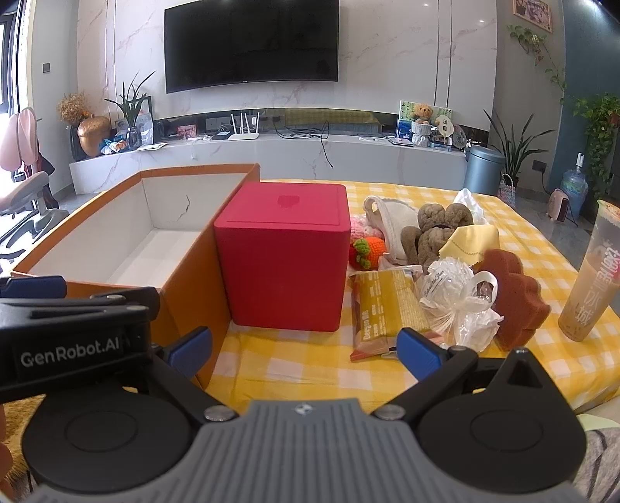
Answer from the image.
I need the depth offset of the surface at column 512, row 184 relative to the red cube box @ column 285, row 259, please. Roughly is fine. Say it as you would aloud. One hundred twenty-eight centimetres
What's the camera's distance to the desk @ column 294, row 371? Roughly is fine. Say it as you would aloud. Twenty-four centimetres
the surface at column 193, row 42 further from lens than the snack packet @ column 387, row 309 Yep
Tell me the distance from the camera to the surface at column 243, row 137. Roughly is fine. Say it as you would aloud. One hundred sixty-nine centimetres
Estimate depth: the surface at column 333, row 160. Roughly is fine. Say it as you would aloud. One hundred sixty-seven centimetres
Along the viewing direction, how far away is the surface at column 384, row 309? Roughly is fine. Say it as you would aloud. Twenty-six centimetres
Report the depth value at the surface at column 334, row 176. Roughly is fine. Say it as you would aloud. One hundred seventy-two centimetres
